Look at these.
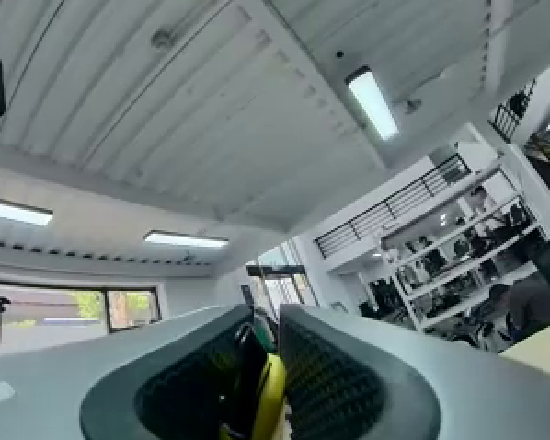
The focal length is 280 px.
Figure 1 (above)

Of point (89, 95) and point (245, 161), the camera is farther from point (245, 161).
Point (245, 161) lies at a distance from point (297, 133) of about 0.60 m.
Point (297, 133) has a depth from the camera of 2.64 m.
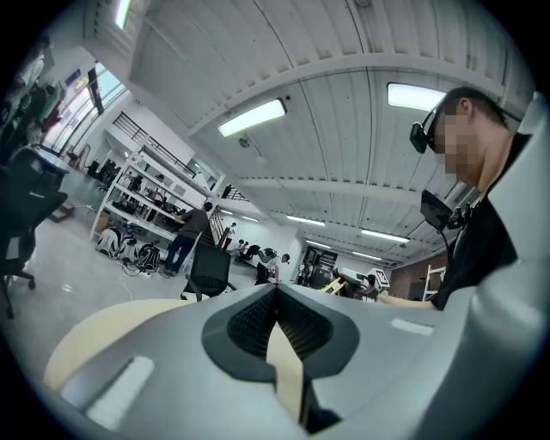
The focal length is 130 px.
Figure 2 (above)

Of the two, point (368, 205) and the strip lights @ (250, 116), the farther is point (368, 205).
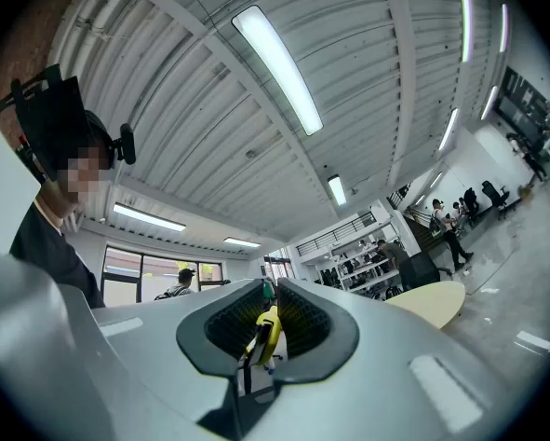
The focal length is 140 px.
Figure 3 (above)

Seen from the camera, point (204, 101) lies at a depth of 0.98 m.
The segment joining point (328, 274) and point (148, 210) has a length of 6.39 m.
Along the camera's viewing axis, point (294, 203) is 3.08 m out.
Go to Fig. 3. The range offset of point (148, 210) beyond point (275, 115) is 0.80 m.
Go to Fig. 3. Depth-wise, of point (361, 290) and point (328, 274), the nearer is point (361, 290).
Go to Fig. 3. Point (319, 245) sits 5.96 m from the camera.
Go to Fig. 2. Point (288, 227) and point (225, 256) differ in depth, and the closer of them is point (225, 256).
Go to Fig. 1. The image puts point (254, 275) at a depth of 6.23 m.
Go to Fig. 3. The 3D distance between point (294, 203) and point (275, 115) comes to 2.07 m.
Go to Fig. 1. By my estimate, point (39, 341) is 2.90 m from the camera.
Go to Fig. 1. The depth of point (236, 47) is 1.54 m.
